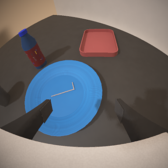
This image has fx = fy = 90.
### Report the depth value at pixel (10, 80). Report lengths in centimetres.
33.0

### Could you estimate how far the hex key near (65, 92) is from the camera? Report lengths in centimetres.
25.0

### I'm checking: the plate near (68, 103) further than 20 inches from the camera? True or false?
false

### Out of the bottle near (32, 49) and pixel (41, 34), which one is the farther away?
pixel (41, 34)

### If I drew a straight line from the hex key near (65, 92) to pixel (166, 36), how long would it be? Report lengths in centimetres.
51.6

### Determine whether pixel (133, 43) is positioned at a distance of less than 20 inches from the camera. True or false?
true

